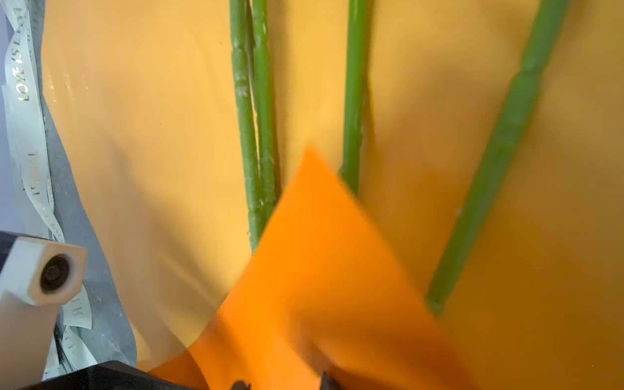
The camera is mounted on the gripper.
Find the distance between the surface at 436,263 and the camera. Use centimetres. 9.1 cm
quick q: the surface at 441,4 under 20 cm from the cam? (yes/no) Yes
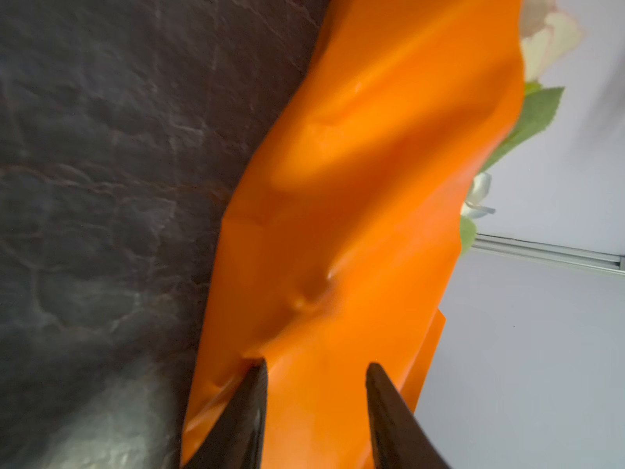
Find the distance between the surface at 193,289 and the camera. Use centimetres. 9.8 cm
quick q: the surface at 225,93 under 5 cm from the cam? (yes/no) No
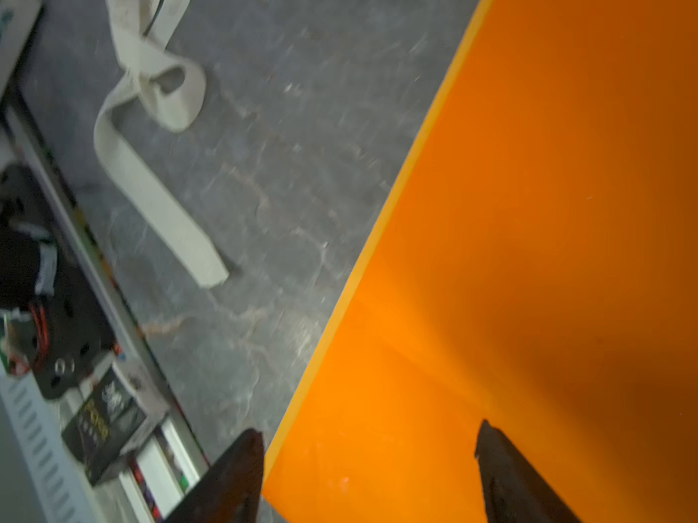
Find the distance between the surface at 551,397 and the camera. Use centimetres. 16.7 cm
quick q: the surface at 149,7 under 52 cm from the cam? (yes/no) Yes
